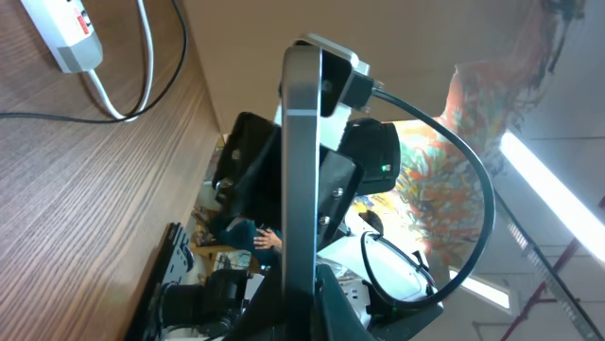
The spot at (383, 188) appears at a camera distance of 0.302 metres.
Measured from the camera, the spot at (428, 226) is 3.533 metres away.
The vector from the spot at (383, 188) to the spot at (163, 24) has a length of 0.533 metres.
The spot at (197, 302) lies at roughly 0.474 metres from the camera.
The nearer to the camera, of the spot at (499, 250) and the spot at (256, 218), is the spot at (256, 218).
